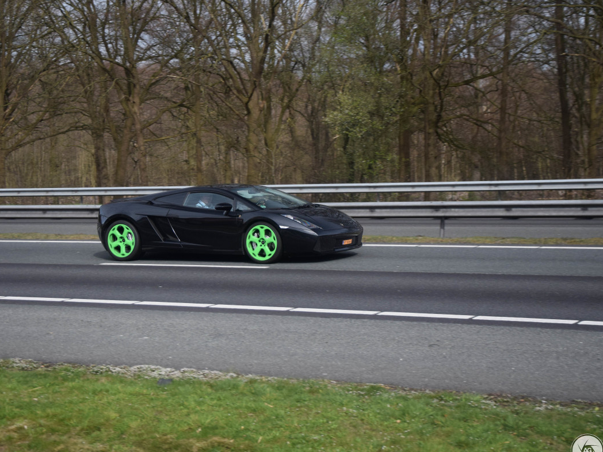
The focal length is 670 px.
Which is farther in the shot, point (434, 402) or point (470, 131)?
point (470, 131)

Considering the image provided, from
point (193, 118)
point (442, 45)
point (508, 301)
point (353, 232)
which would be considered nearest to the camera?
point (508, 301)

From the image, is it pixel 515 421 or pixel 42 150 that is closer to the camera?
pixel 515 421

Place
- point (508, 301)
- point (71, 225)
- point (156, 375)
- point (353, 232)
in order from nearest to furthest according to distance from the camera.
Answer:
1. point (156, 375)
2. point (508, 301)
3. point (353, 232)
4. point (71, 225)

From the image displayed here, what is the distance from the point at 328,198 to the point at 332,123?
25.8ft

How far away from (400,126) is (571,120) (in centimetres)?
1098

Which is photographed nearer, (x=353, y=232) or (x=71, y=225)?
(x=353, y=232)

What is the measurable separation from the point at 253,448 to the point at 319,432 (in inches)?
16.7

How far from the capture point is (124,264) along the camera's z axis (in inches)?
463

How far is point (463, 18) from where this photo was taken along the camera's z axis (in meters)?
24.6

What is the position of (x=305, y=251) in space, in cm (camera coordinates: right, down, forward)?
(6, 41, 1093)

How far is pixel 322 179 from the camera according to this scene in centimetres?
2296

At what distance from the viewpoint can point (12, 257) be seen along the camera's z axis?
13.1 m

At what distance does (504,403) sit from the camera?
461cm

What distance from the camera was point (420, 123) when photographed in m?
28.6

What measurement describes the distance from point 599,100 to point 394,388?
3089cm

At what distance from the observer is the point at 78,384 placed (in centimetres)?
494

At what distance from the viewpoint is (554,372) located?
5.39 m

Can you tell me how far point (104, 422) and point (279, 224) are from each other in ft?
23.0

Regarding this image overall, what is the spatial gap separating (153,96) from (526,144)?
58.1 feet

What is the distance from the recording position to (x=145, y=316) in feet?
25.2

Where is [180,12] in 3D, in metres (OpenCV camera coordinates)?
(-5.03, -8.86, 27.92)

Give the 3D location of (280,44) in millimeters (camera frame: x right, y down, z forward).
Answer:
(-903, -7791, 28928)
